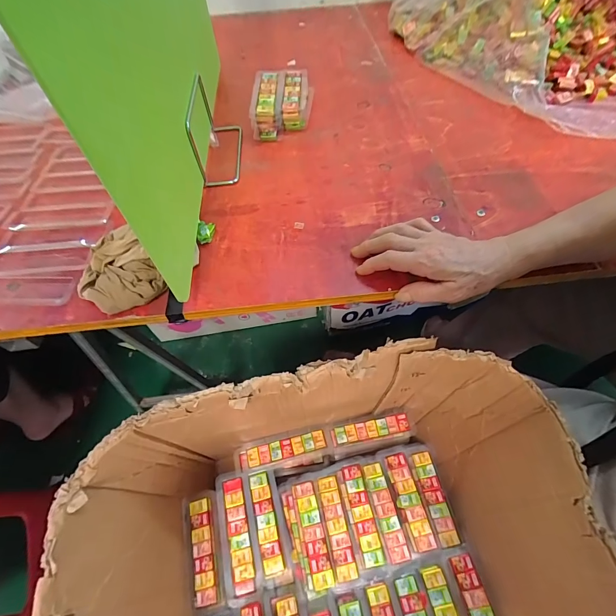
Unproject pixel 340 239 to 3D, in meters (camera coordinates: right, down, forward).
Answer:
(0.040, -0.083, 0.417)

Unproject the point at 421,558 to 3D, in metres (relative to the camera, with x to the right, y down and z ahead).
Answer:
(0.149, 0.329, 0.450)

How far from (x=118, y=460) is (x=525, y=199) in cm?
57.4

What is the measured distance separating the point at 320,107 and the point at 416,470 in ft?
1.97

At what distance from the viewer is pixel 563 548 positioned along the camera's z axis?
0.32 m

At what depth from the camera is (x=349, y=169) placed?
1.624 ft

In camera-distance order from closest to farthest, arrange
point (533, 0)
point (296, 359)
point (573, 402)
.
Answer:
point (573, 402) < point (533, 0) < point (296, 359)

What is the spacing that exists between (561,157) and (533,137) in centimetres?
5.1

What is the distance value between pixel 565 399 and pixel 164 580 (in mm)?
546

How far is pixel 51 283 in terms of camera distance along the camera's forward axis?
0.39 metres

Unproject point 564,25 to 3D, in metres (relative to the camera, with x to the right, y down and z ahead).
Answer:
(0.469, -0.516, 0.626)

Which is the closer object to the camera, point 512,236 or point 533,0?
point 512,236

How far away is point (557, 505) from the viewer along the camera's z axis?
0.32 meters

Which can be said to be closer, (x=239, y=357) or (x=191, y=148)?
(x=191, y=148)

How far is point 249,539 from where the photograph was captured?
46.1cm

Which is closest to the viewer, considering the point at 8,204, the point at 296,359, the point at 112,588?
the point at 112,588

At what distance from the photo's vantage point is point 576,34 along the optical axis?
61.5cm

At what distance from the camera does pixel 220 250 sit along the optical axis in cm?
41.8

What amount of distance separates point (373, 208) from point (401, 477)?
383 millimetres

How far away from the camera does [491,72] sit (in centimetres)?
60.0

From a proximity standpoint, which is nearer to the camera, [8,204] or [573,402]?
[573,402]

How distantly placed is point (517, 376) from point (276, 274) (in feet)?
0.91

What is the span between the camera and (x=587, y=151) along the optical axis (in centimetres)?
49.2
